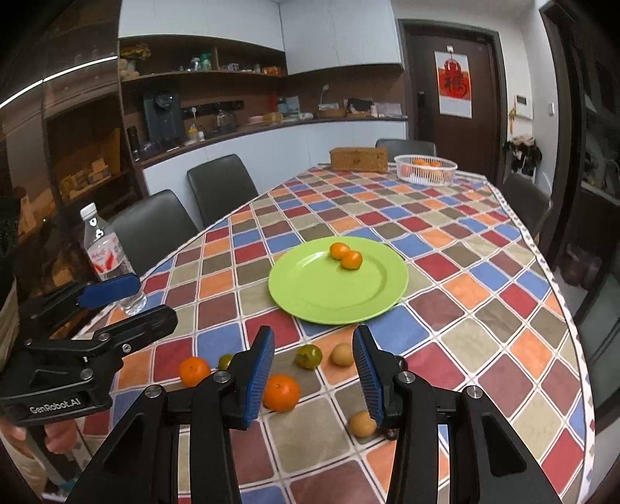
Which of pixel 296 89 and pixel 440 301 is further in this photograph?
pixel 296 89

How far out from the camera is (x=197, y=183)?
101.1cm

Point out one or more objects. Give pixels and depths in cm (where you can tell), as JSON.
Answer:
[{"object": "green plate", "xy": [310, 295], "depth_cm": 35.5}, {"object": "orange", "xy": [282, 392], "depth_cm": 20.5}, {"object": "water bottle", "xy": [107, 256]}]

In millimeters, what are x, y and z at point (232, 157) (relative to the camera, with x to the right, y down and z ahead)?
(-450, -606, 1172)

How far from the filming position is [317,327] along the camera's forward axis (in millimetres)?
309

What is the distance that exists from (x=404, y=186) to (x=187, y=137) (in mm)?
1377

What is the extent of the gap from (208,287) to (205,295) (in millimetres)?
21

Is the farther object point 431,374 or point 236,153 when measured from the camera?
point 236,153

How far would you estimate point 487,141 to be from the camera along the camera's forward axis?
1613 millimetres

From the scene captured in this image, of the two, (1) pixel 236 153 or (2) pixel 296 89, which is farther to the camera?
(2) pixel 296 89

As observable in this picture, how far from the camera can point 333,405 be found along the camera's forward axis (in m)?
0.22

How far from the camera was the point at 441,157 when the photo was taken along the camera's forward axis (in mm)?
1941

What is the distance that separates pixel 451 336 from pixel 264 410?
243mm

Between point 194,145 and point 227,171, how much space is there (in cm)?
23.7

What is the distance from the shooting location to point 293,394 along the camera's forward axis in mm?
208

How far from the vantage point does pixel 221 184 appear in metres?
1.12

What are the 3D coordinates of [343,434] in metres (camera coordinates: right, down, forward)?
(0.028, 0.161, 0.189)

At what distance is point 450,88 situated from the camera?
4.866 feet
